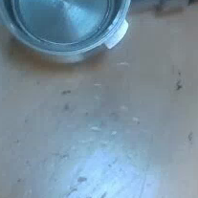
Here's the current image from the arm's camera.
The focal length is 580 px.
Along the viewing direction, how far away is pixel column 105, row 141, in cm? 28.1
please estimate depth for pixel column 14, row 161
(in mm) 274
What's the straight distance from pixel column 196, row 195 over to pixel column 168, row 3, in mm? 96
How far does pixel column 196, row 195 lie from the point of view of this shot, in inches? 11.0
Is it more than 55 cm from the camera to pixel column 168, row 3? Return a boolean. False
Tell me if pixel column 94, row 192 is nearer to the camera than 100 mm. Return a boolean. False
